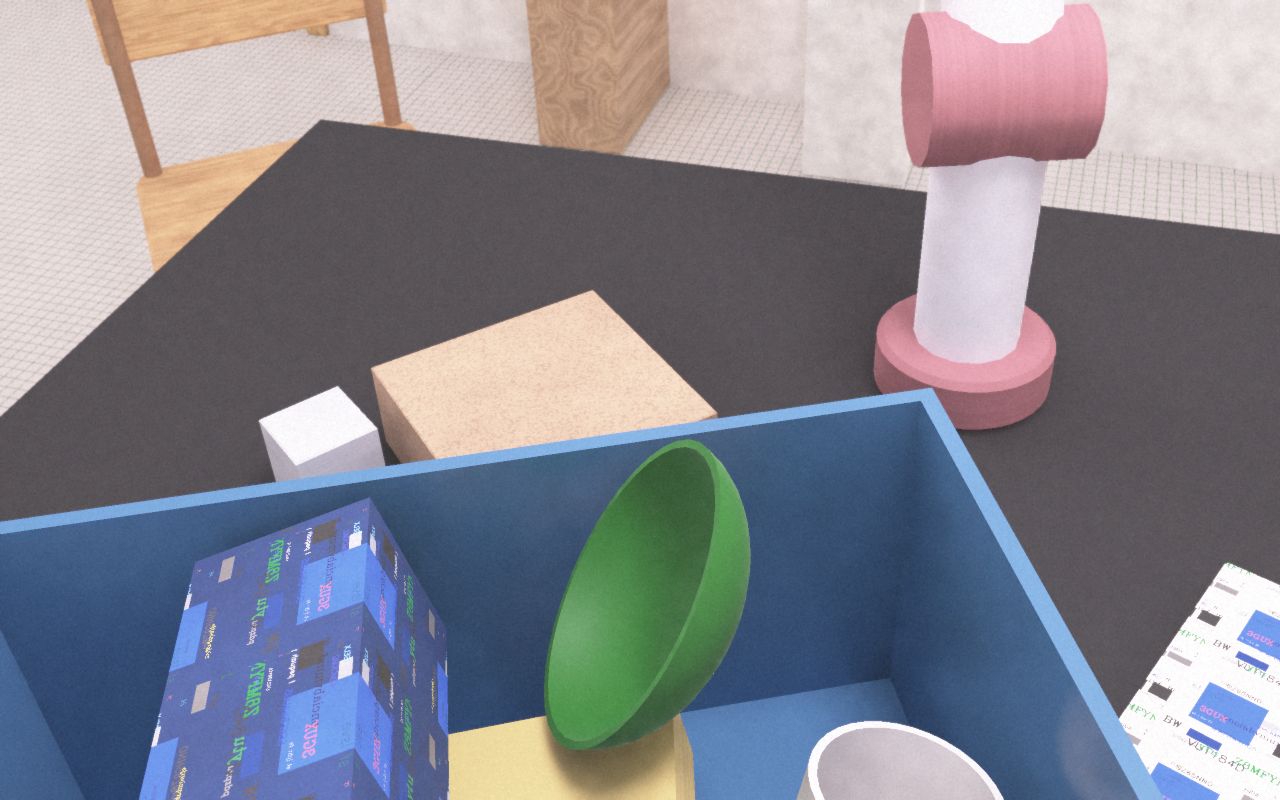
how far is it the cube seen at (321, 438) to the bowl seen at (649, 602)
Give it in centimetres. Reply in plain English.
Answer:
Best guess: 28.3 cm.
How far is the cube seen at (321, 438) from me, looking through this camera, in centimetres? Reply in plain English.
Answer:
The camera is 72.3 cm from the cube seen at (321, 438).
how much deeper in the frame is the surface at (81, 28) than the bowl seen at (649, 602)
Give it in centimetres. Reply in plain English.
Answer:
By about 322.8 cm.
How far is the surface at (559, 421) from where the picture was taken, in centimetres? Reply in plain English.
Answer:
That's 71.4 cm.
